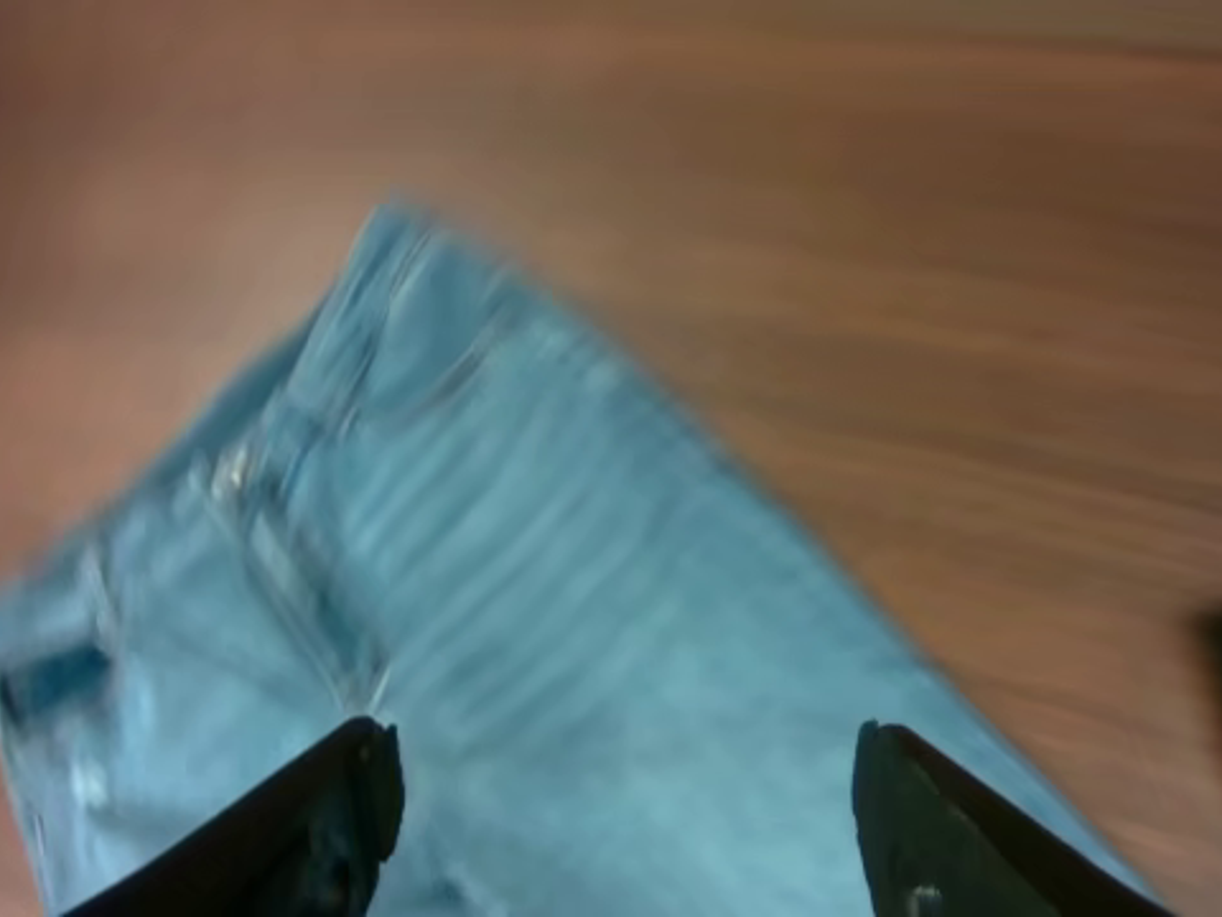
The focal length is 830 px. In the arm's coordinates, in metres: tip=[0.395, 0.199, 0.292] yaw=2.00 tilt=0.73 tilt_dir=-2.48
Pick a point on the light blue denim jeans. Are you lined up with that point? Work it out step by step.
Light blue denim jeans: at (444, 543)
Spot straight below the gripper: (757, 710)
Error right in the image ≈ -0.162 m
Error up in the image ≈ 0.083 m
Image right, in the arm's axes = (cos(yaw), sin(yaw)) = (cos(2.00), sin(2.00)) = (-0.416, 0.909)
Image up, in the arm's axes = (-sin(yaw), cos(yaw)) = (-0.909, -0.416)
Move = error right × image right + error up × image up = -0.162 × (-0.416, 0.909) + 0.083 × (-0.909, -0.416) = (-0.008, -0.182) m
Goal = tip + move = (0.395, 0.199) + (-0.008, -0.182) = (0.387, 0.017) m
Length of the move = √((-0.008)² + (-0.182)²) = 0.182 m
Lined up (within 0.02 m)? 0.182 ≥ 0.02, so no
